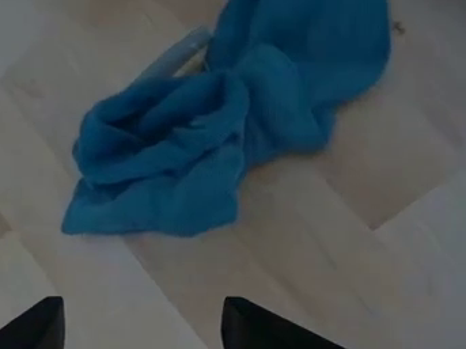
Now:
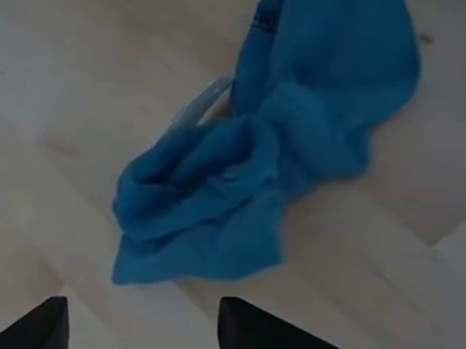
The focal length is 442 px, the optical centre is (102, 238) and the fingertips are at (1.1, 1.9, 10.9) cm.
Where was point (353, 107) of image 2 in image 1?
[322, 82]
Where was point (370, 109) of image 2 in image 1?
[338, 86]
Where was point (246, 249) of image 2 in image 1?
[202, 204]
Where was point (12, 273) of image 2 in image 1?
out of view
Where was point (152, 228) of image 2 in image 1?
[111, 173]
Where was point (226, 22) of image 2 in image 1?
out of view
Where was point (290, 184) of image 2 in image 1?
[252, 147]
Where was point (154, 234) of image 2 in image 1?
[111, 179]
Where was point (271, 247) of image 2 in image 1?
[226, 205]
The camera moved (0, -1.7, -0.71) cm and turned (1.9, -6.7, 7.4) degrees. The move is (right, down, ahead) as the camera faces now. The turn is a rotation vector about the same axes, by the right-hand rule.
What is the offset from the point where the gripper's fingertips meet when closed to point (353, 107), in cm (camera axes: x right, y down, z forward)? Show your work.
Same point in image 1: (322, 82)
Lens distortion: small
Without the rotation = (322, 82) rotated by (-1.9, 6.7, -7.4) degrees = (364, 57)
Parallax in y = 57 − 107 = -50 px
Pixels from centre = 57 − 238 = -181 px
Depth = (focal length × move down − pixels from centre × move ahead) / parallax = (442 × (-1.7) − (-181) × (-0.71)) / (-50) = (-751.4 − 128.51) / (-50) = -879.91 / (-50) = 17.6 cm
Right of the camera = (x − centre x) × depth / focal length = (353 − 102) × 17.6 / 442 = 10.0 cm
Down from the camera = (y − centre y) × depth / focal length = (107 − 238) × 17.6 / 442 = -5.2 cm
From the fingertips = (right, down, depth) − fingertips = (10.0, -5.2, 17.6) − (1.1, 1.9, 10.9) = (8.9, -7.1, 6.7) cm
Would closing now pinch that exact spot? no
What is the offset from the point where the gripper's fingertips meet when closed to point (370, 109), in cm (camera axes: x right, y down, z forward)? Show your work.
Same point in image 1: (338, 86)
Lens distortion: small
Without the rotation = (338, 86) rotated by (-1.9, 6.7, -7.4) degrees = (383, 58)
Parallax in y = 58 − 109 = -51 px
Pixels from centre = 58 − 238 = -180 px
Depth = (focal length × move down − pixels from centre × move ahead) / parallax = (442 × (-1.7) − (-180) × (-0.71)) / (-51) = (-751.4 − 127.8) / (-51) = -879.2 / (-51) = 17.2 cm
Right of the camera = (x − centre x) × depth / focal length = (370 − 102) × 17.2 / 442 = 10.4 cm
Down from the camera = (y − centre y) × depth / focal length = (109 − 238) × 17.2 / 442 = -5.0 cm
From the fingertips = (right, down, depth) − fingertips = (10.4, -5.0, 17.2) − (1.1, 1.9, 10.9) = (9.3, -6.9, 6.3) cm
Would closing now pinch that exact spot? no
